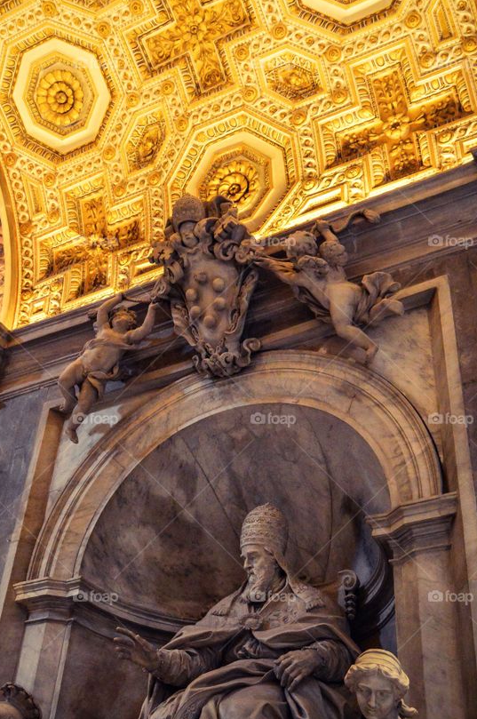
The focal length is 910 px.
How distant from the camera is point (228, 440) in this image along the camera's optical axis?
22.5ft

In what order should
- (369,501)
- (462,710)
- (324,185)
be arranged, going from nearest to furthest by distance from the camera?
(462,710) < (369,501) < (324,185)

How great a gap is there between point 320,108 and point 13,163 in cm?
309

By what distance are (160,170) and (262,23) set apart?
160 centimetres

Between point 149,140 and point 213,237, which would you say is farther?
point 149,140

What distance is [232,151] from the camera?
8.41m

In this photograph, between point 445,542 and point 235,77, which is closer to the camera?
point 445,542

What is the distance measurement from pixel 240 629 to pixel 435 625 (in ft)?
4.30

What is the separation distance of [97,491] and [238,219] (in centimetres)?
250

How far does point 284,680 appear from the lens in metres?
5.09

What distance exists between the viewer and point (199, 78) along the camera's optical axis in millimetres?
8483

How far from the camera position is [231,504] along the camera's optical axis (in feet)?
23.1

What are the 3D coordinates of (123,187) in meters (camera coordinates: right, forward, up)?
(-1.11, 8.79, 1.67)

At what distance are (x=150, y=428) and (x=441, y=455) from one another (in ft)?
7.82

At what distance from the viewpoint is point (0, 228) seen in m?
8.86

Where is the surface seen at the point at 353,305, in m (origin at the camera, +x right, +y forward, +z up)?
(0.78, 6.28, 0.37)

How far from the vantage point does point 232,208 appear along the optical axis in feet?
24.0

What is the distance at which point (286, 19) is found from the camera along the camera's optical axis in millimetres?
8092

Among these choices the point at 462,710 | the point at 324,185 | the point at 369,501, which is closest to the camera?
the point at 462,710

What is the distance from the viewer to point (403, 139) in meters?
7.47

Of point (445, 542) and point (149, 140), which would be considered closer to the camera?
point (445, 542)

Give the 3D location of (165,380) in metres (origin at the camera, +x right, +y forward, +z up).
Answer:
(-0.58, 7.24, -0.17)

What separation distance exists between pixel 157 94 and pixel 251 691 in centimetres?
567
